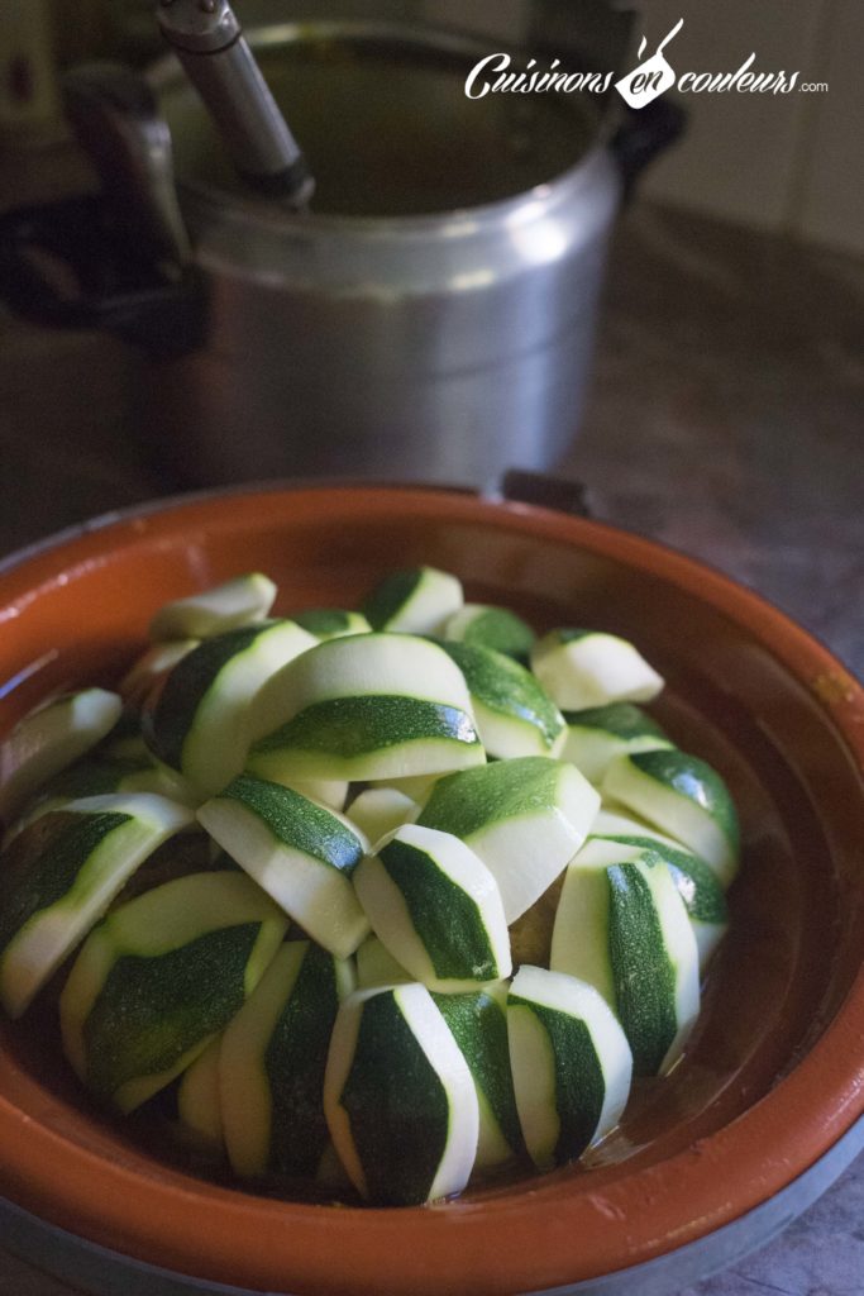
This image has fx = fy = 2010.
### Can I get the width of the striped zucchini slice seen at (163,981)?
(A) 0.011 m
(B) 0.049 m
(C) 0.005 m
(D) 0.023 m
B

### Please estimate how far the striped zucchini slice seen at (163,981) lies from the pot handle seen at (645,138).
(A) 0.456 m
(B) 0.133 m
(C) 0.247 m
A

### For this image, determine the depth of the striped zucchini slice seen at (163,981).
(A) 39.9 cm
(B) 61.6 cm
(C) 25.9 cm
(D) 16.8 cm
B

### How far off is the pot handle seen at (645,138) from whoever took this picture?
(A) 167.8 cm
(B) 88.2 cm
B

